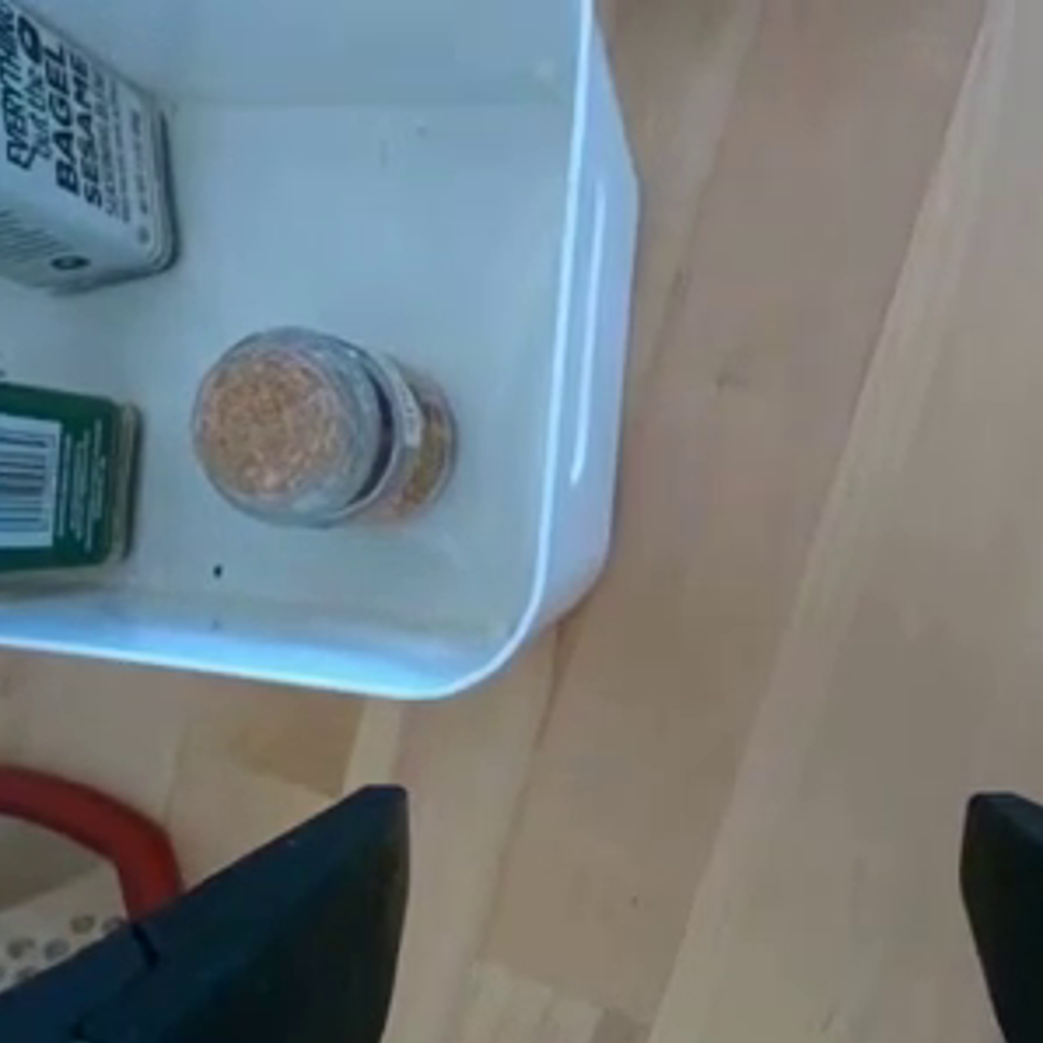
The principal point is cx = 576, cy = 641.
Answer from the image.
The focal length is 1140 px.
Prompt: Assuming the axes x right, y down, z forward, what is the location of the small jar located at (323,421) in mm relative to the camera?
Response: (-49, -42, 219)

